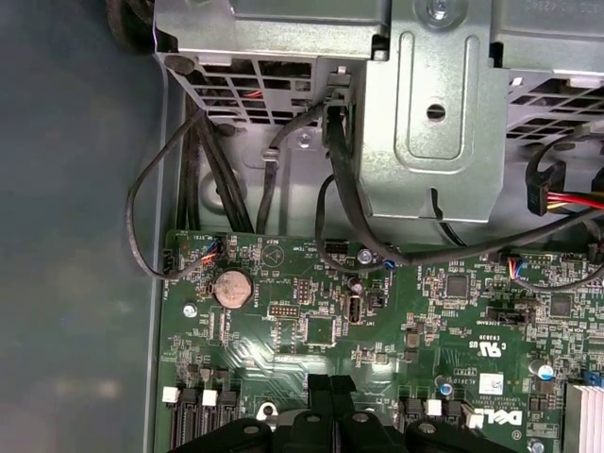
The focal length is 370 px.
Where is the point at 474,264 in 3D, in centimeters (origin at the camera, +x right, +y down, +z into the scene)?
(9.5, 1.8, 20.6)

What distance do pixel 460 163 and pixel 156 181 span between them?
0.480 ft

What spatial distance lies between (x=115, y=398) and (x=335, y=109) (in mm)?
159

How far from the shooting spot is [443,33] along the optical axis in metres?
0.124

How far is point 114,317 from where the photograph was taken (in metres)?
0.163

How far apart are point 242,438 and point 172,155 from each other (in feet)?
0.526

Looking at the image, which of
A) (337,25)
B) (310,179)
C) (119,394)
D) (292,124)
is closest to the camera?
(337,25)

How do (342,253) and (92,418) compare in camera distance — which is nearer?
(92,418)

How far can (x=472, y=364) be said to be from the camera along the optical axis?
205 mm

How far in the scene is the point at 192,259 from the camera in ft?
0.678

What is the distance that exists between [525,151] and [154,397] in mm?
256

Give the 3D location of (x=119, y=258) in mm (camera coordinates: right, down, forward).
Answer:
(-81, 12, 164)

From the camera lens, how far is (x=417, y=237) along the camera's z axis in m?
0.219

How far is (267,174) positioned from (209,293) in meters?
0.076

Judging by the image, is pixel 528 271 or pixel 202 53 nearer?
pixel 202 53

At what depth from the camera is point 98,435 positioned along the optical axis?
15.4cm

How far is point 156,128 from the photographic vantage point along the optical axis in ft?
0.623

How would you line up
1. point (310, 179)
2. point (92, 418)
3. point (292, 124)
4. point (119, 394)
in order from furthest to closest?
point (310, 179), point (292, 124), point (119, 394), point (92, 418)

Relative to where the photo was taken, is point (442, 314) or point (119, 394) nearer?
point (119, 394)

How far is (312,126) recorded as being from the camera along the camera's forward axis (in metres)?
0.214

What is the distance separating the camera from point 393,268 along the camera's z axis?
18.7 centimetres

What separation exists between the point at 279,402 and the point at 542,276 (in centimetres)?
16.2

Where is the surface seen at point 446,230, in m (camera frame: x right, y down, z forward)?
(0.082, 0.000, 0.210)
